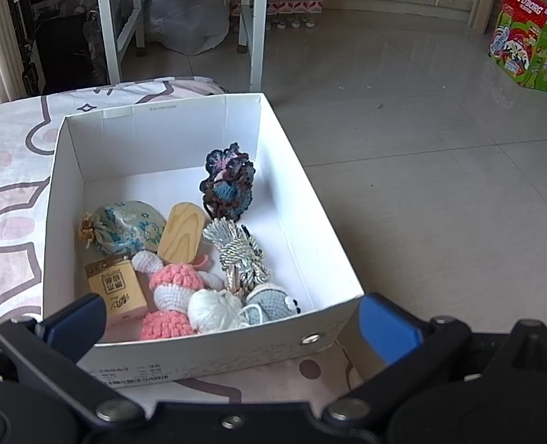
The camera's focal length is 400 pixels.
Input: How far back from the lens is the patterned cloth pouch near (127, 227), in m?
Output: Its depth is about 0.422 metres.
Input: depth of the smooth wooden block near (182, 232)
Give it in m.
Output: I'd estimate 0.435 metres.
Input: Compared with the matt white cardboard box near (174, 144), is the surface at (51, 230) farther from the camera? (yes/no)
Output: No.
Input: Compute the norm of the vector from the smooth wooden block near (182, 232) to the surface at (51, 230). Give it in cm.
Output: The distance is about 15.2 centimetres.
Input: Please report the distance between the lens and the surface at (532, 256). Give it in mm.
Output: Roughly 754 millimetres from the viewpoint.
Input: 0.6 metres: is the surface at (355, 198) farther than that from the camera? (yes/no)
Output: Yes.
